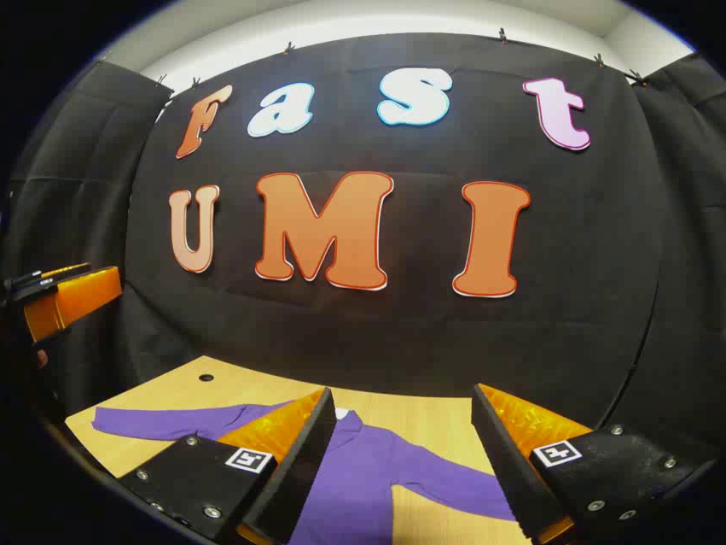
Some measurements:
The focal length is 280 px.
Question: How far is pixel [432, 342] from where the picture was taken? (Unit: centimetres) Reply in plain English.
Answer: Around 66.1 cm.

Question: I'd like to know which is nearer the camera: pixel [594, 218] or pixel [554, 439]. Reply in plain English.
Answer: Going with pixel [554, 439].

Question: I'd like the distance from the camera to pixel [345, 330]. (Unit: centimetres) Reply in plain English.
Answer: It's about 69.2 cm away.

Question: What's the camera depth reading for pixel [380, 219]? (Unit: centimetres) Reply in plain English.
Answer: 58.7 cm or so.

